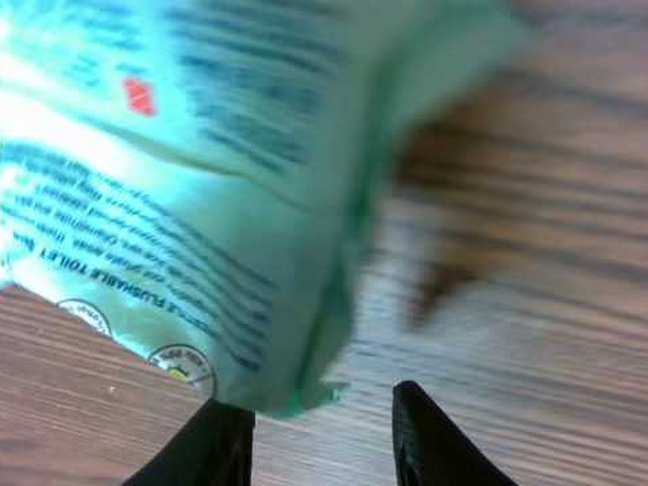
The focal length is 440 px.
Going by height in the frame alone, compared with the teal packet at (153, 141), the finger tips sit lower.
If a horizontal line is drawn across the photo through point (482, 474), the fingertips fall above it.
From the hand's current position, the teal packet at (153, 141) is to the left.
